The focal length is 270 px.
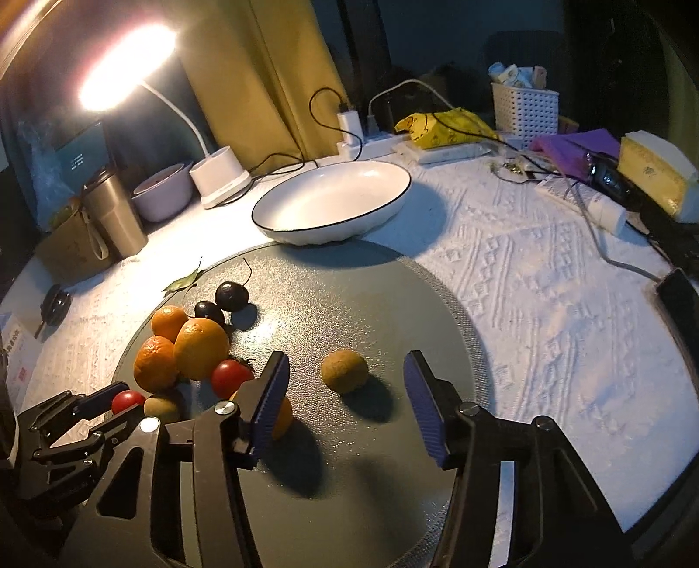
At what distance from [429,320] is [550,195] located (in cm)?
23.4

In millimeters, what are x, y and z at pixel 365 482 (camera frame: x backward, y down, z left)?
(-108, 98, -10)

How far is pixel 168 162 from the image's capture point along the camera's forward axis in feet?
1.516

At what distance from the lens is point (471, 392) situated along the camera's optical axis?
129 mm

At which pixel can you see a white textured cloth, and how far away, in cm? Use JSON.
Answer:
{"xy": [546, 306], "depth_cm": 15.3}

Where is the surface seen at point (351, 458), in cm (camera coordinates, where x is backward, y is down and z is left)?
(-11.8, 8.9, -0.2)

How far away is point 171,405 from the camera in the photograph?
0.142 meters

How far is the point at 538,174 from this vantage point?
266mm

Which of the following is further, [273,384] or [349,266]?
[349,266]

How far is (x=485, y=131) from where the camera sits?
31.7 cm

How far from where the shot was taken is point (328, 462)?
4.66 inches

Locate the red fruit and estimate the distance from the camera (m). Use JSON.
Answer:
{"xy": [128, 401], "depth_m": 0.136}

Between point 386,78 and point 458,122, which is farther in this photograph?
point 386,78

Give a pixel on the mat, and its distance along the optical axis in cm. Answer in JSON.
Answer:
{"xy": [350, 306], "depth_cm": 19.3}

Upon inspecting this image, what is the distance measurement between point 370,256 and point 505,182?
212 mm

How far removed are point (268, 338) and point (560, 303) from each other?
21.7 cm

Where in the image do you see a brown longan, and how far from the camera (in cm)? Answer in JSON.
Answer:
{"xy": [344, 370], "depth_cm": 13.5}

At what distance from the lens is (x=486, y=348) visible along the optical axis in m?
0.147

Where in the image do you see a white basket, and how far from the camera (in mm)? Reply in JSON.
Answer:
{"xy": [524, 107], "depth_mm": 282}

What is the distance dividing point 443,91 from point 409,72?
4.12 inches

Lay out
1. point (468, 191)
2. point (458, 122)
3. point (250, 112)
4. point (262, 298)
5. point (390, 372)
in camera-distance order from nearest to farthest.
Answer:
point (390, 372) < point (262, 298) < point (468, 191) < point (458, 122) < point (250, 112)

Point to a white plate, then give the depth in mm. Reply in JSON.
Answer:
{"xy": [337, 206], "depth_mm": 299}

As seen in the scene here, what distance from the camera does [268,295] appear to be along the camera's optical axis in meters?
0.220
